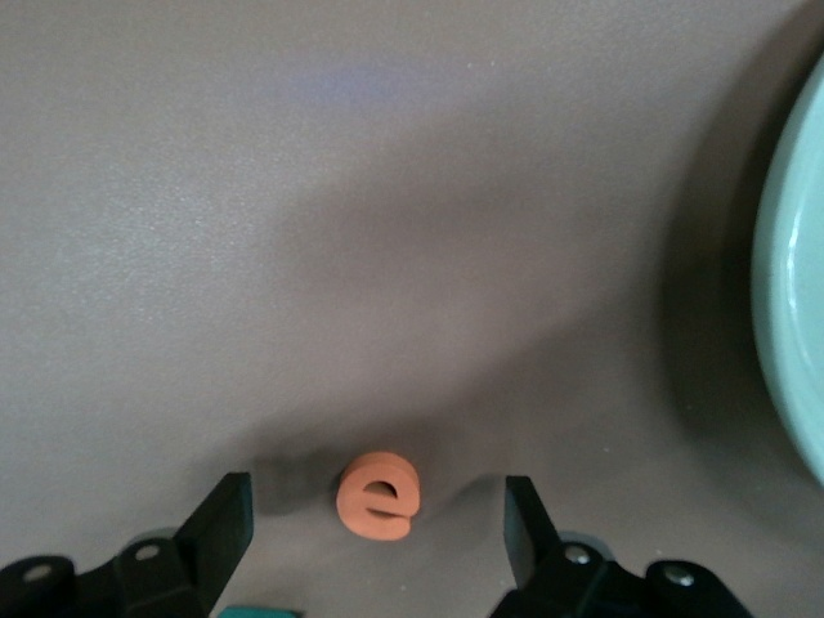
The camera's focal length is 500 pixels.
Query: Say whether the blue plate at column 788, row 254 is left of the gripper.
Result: no
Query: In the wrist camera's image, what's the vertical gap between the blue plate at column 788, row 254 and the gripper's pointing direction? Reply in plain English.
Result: I'd say 78 millimetres up.
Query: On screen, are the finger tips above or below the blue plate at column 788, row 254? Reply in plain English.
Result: In the image, the finger tips are below the blue plate at column 788, row 254.
